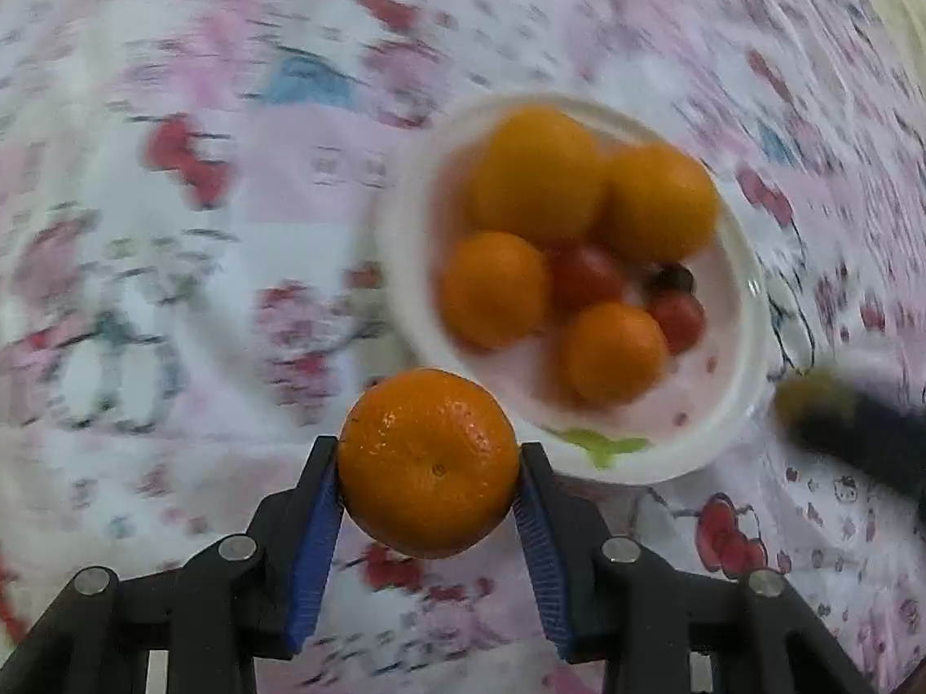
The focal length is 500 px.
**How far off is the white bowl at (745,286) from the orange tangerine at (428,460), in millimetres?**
216 mm

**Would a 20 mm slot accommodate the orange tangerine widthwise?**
no

